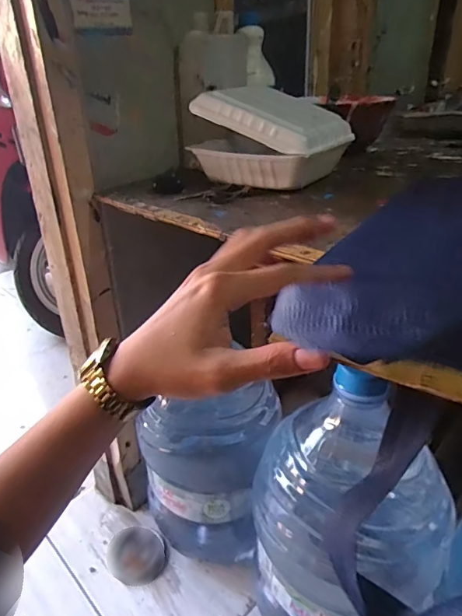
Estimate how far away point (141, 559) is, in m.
0.804
